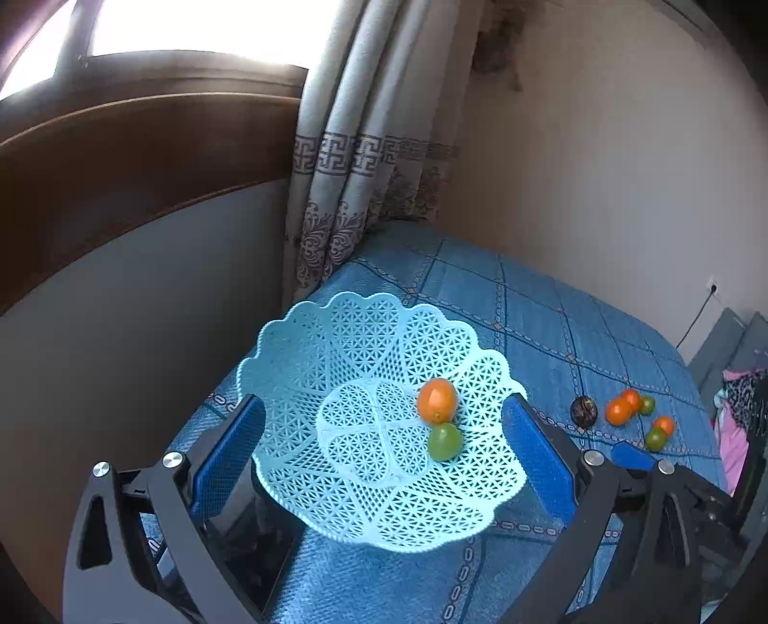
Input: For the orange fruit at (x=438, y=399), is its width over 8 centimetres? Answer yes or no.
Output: no
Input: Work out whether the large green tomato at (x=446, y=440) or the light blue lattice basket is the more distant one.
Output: the light blue lattice basket
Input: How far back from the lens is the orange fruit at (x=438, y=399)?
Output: 22.0 centimetres
